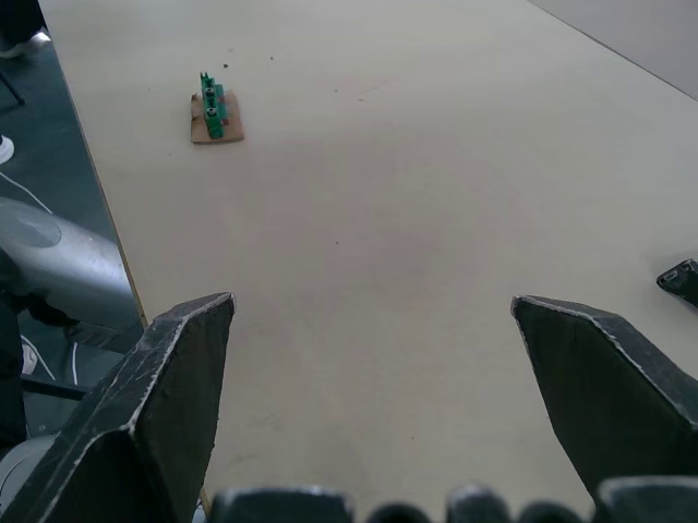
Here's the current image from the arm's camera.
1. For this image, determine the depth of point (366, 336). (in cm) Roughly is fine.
18 cm
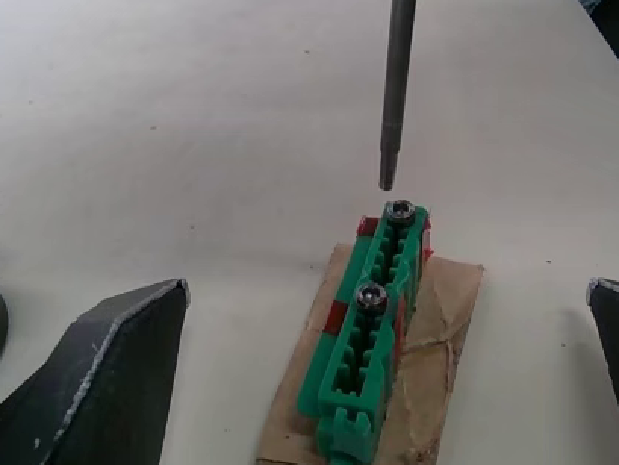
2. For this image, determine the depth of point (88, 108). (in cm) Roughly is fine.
18 cm
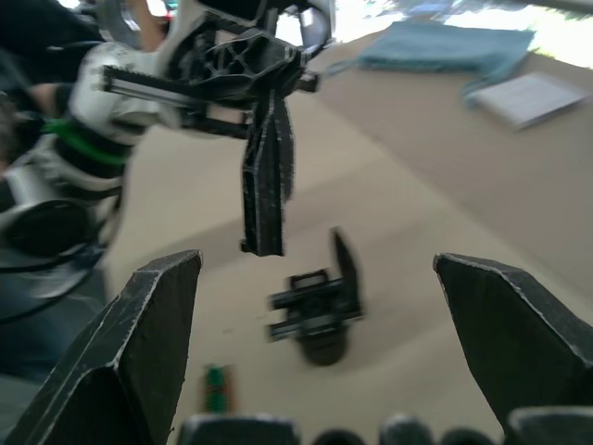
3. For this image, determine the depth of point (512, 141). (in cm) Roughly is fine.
48 cm
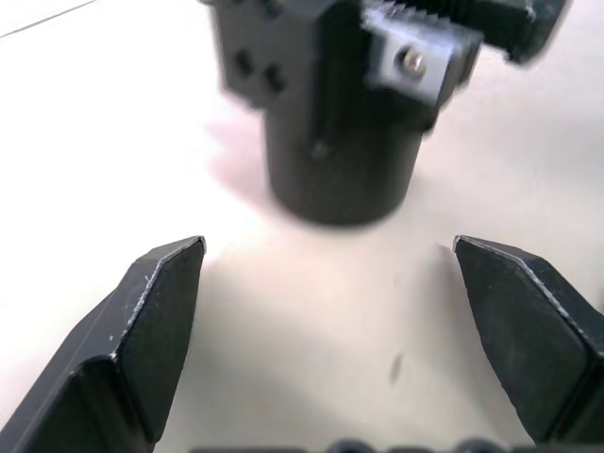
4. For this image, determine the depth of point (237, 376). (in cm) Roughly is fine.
8 cm
